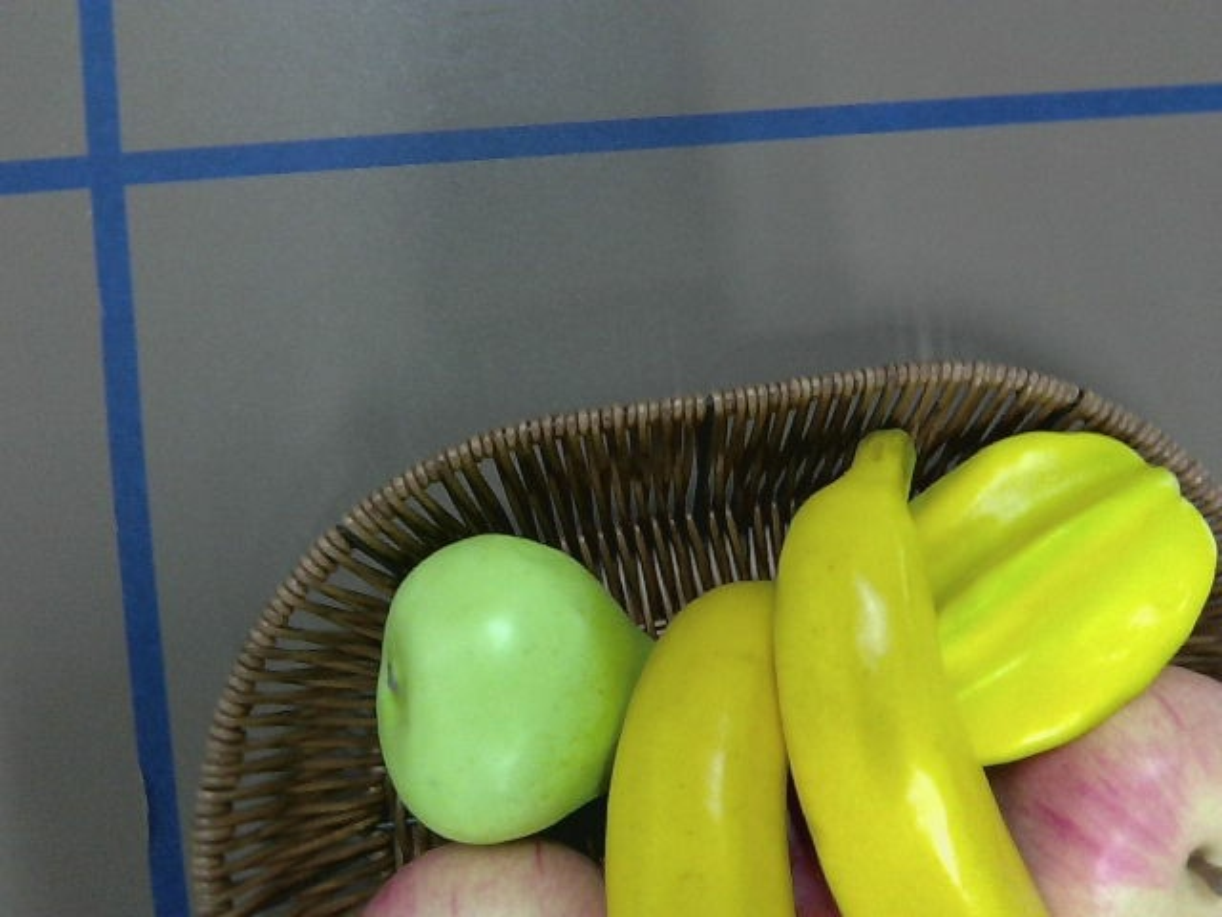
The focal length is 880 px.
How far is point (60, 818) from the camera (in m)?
0.259
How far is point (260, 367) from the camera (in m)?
0.265
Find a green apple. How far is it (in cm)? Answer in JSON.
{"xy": [499, 688], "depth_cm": 19.6}
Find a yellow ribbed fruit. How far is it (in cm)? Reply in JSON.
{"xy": [1072, 591], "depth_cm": 19.3}
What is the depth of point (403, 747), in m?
0.202
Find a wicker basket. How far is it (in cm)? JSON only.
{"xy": [573, 457], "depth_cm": 23.9}
